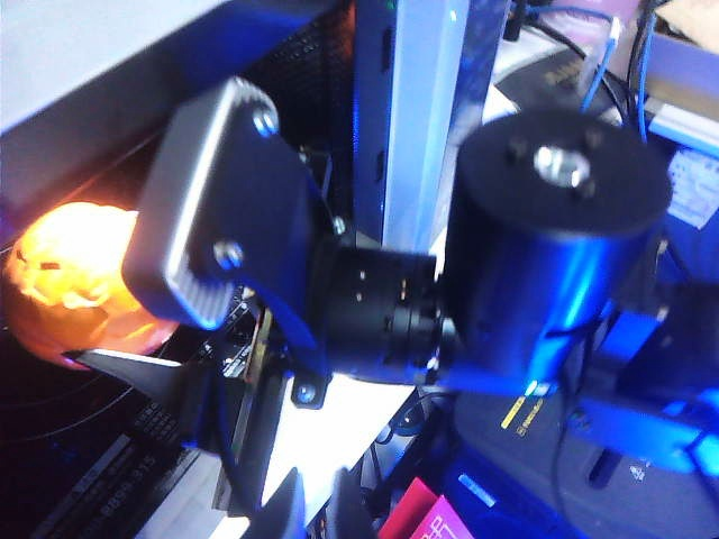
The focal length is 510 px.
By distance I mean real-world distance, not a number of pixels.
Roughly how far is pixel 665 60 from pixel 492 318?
52.8cm

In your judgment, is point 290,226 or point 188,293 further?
point 290,226

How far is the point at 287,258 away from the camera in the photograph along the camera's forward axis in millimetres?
165

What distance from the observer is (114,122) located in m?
0.125

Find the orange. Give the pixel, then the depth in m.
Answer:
(62, 271), 0.208 m

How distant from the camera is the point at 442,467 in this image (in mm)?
665

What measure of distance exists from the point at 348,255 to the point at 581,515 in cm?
48.7

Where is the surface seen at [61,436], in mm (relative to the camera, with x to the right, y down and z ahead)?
(-176, 95, 293)

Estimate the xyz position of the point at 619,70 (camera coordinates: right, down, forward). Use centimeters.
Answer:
(28.7, -23.0, 58.8)

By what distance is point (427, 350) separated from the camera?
19.5 cm

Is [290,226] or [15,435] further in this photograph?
[15,435]

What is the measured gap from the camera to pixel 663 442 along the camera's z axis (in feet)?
0.585

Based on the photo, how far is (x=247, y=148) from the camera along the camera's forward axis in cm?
14.4

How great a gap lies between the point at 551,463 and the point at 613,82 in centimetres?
43.5

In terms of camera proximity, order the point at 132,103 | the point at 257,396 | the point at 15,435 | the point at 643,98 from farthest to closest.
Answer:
the point at 643,98 > the point at 15,435 > the point at 257,396 > the point at 132,103

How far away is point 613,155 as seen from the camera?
14.7 centimetres

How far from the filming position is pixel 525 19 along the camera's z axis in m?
0.585

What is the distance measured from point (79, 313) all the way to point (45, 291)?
0.016 metres
